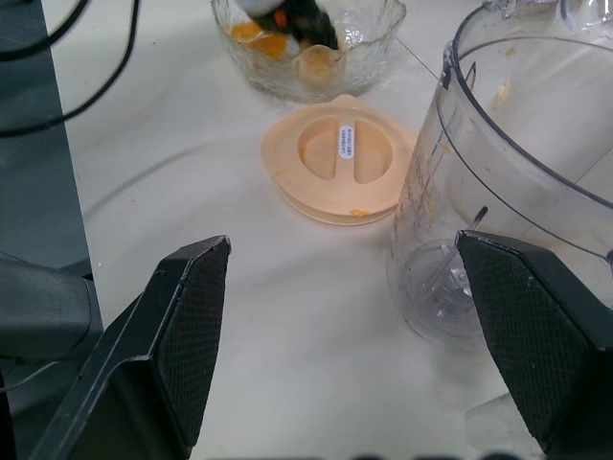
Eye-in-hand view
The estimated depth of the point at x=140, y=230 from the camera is 290 mm.
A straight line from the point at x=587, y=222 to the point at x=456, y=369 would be 174 mm long.
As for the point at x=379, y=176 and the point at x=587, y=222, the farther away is the point at x=379, y=176.
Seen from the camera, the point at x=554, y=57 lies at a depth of 181 mm.
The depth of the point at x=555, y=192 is 101 mm.
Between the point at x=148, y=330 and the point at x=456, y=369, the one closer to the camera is the point at x=148, y=330.
